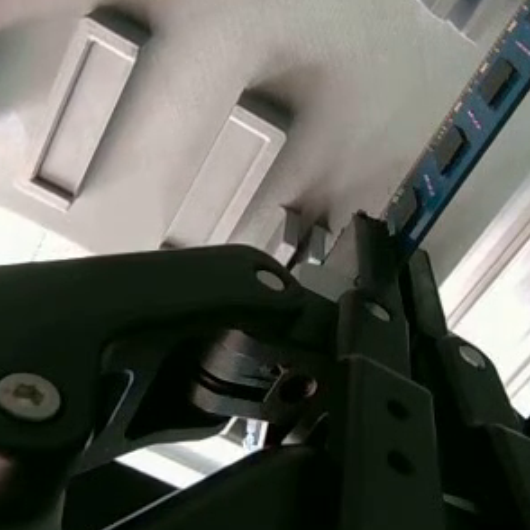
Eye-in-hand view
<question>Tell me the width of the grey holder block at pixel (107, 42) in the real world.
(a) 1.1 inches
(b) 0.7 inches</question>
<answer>b</answer>
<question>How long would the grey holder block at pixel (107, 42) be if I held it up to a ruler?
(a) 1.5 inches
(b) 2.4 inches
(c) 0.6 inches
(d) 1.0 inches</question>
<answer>b</answer>
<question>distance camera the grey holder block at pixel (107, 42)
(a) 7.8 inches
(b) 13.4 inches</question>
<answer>a</answer>
